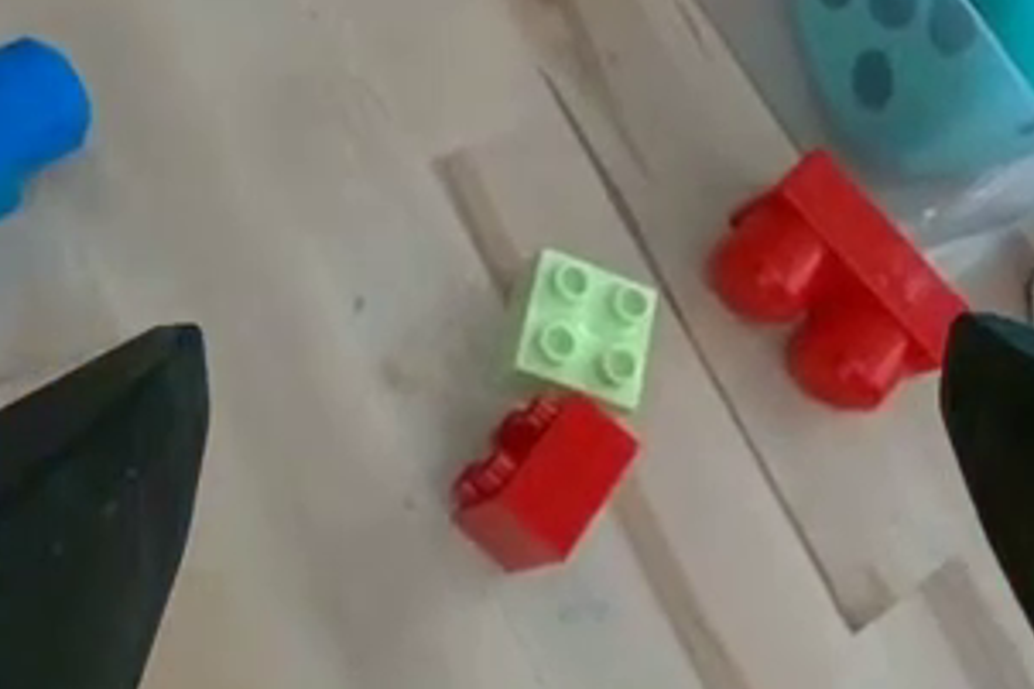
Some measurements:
Between the larger red block at column 820, row 265 and the small red block at column 528, row 491, the tinier object in reality is the small red block.
In image terms, the vertical direction the small red block at column 528, row 491 must move to reach the green block at column 590, row 306 is up.
The vertical direction in the picture that takes the larger red block at column 820, row 265 to the small red block at column 528, row 491 is down.
The larger red block at column 820, row 265, compared to the green block at column 590, row 306, appears on the right side in the image.
direction to move the larger red block at column 820, row 265 to reach the small red block at column 528, row 491, left or right: left
